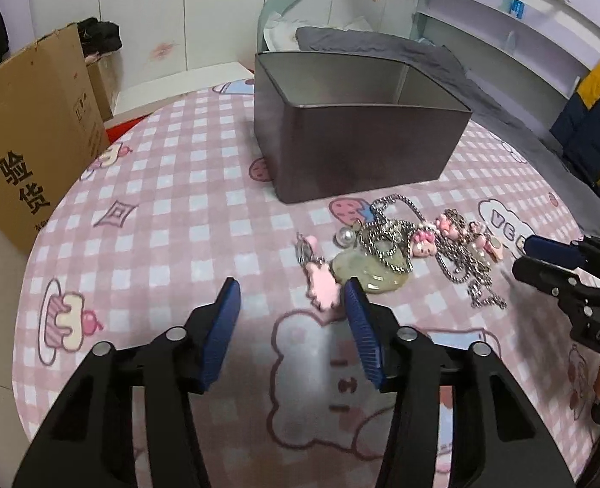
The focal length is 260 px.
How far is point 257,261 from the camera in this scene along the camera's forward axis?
13.8cm

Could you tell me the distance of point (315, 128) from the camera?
12.0 cm

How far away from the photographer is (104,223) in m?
0.137

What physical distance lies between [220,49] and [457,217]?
4.411 ft

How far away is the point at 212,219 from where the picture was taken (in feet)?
0.491

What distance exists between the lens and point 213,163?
0.176 meters

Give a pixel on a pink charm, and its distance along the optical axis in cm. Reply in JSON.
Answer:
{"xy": [322, 284], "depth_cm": 12.9}

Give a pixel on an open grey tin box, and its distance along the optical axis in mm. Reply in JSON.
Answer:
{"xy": [357, 159], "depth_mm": 148}

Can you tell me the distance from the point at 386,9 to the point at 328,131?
5.841ft

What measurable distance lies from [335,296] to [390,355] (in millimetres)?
59

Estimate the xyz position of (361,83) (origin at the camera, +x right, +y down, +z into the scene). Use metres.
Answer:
(0.056, -0.140, 0.198)

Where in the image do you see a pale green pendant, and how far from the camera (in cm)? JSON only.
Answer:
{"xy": [369, 273], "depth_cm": 13.3}

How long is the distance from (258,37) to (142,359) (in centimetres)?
144.5

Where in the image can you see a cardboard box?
(21, 141)

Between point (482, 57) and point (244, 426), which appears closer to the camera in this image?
point (244, 426)

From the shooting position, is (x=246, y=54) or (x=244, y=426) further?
(x=246, y=54)

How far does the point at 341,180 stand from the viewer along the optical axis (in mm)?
160

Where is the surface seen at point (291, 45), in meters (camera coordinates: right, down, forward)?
(-0.033, -0.898, 0.957)

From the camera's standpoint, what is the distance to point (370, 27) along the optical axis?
3.884ft

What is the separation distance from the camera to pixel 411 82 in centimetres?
19.2
